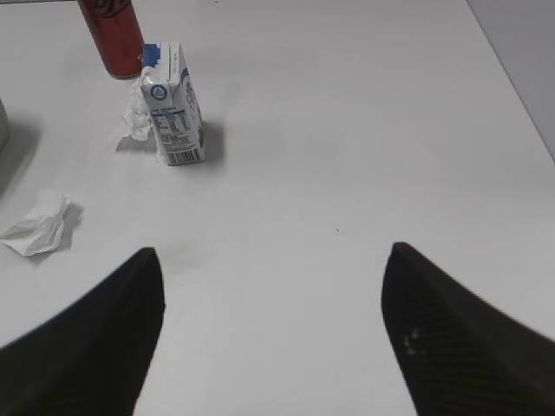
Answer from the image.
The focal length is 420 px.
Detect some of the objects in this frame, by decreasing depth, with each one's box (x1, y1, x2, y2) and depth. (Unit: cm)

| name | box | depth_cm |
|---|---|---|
| red can | [78, 0, 144, 78] | 47.7 |
| crumpled white tissue | [120, 73, 152, 141] | 45.2 |
| white blue carton | [141, 42, 205, 166] | 37.1 |
| crumpled white tissue | [0, 191, 69, 257] | 37.0 |

